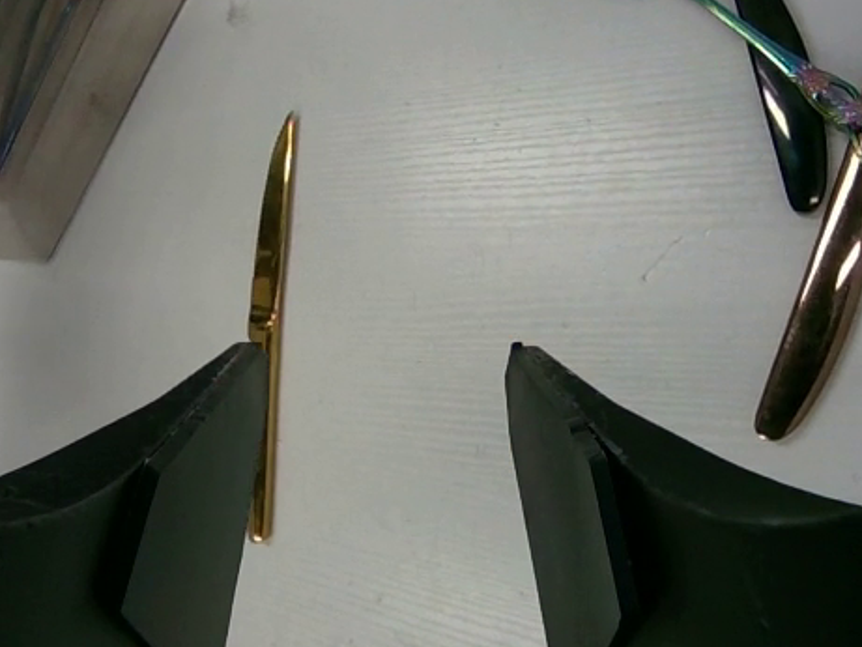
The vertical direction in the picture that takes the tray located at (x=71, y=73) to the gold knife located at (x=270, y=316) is down.
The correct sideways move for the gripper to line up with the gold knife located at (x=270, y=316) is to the left.
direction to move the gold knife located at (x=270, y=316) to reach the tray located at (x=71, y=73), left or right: left
